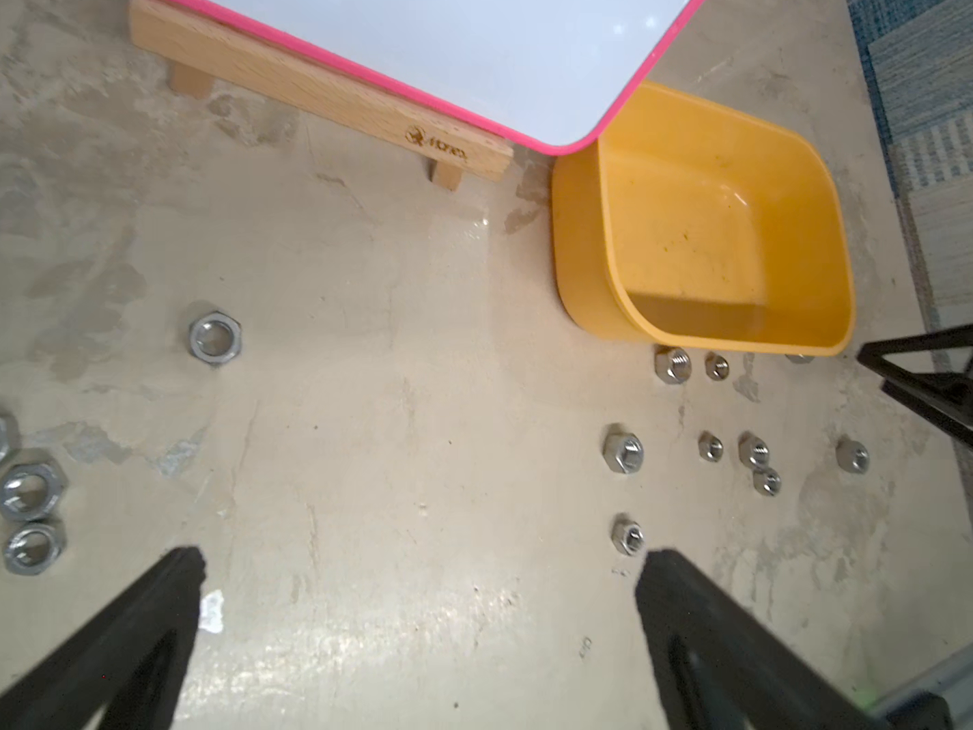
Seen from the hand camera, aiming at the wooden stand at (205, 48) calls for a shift up.
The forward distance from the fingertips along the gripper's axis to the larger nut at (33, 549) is seven centimetres.
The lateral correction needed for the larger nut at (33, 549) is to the left.
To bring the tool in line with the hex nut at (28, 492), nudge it left.
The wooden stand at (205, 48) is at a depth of twenty centimetres.
